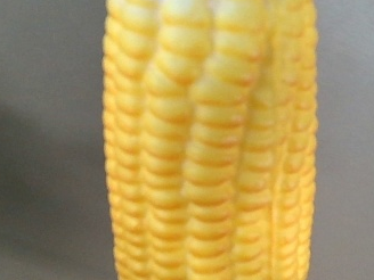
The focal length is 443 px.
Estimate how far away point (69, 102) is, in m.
0.347
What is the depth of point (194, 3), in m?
0.076
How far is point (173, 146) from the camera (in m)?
0.085
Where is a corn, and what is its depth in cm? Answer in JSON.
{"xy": [213, 157], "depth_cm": 8.6}
